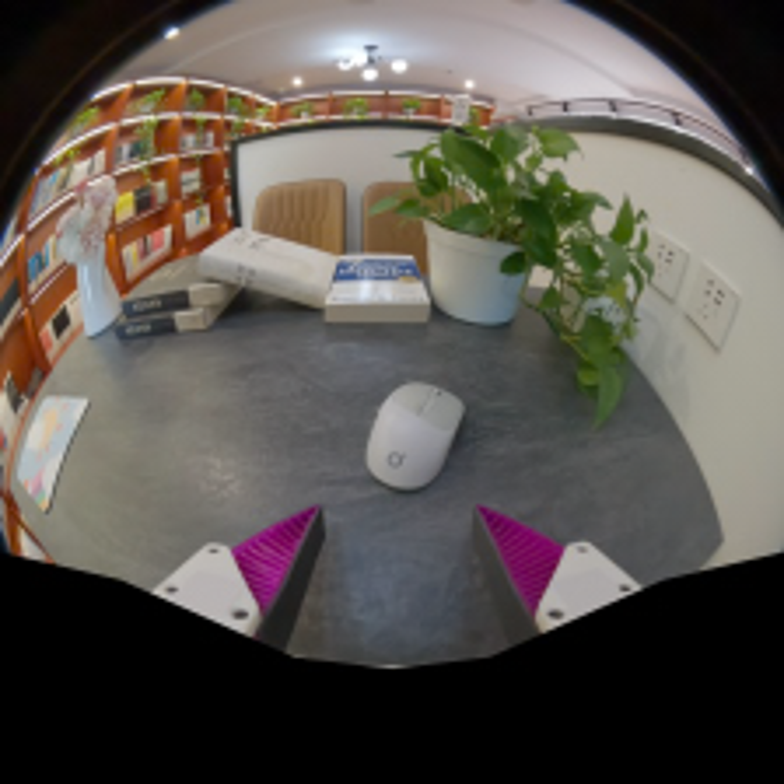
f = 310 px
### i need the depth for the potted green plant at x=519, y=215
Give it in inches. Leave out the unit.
9.9

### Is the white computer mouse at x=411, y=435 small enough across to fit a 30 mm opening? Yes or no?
no

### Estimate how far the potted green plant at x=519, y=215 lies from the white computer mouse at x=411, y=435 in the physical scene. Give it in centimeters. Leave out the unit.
23.9

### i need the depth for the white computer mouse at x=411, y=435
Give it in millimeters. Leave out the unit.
222

